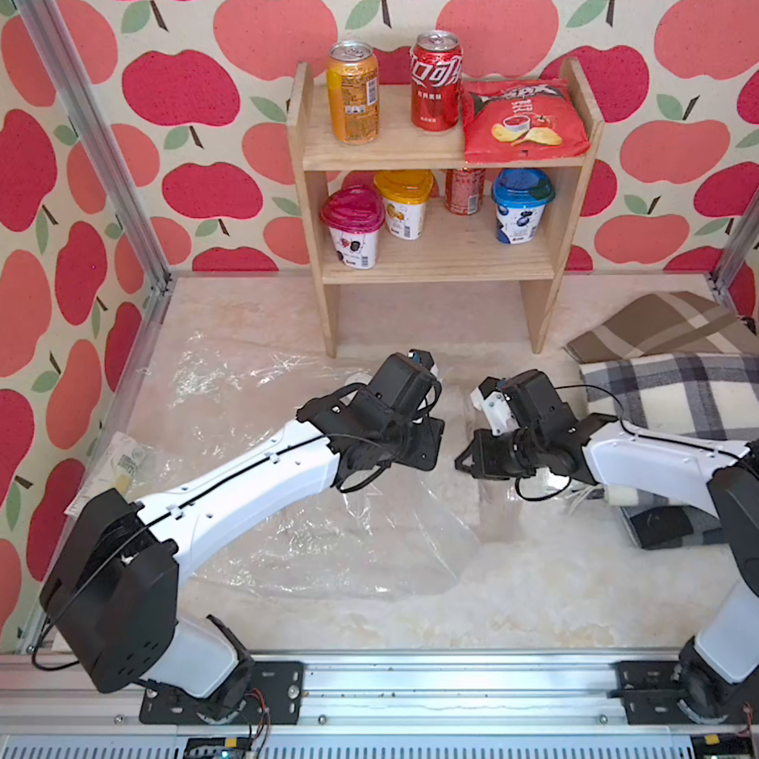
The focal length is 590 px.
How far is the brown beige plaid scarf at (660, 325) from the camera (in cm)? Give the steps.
Endpoints: (576, 331), (743, 319)
True size: about 29.9 cm
Apparent size = sqrt((743 - 576)^2 + (331 - 319)^2) = 167 px
Depth = focal length * true size / apparent size = 590 * 29.9 / 167 = 105.6 cm
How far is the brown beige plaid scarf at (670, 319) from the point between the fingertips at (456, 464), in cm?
50.7
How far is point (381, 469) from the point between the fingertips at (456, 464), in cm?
21.4
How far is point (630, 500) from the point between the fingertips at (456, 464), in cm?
25.7
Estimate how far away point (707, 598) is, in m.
0.83
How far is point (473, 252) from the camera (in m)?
0.98
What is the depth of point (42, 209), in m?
0.88
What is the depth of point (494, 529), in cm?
90.0
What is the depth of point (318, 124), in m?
0.82
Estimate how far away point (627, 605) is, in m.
0.83
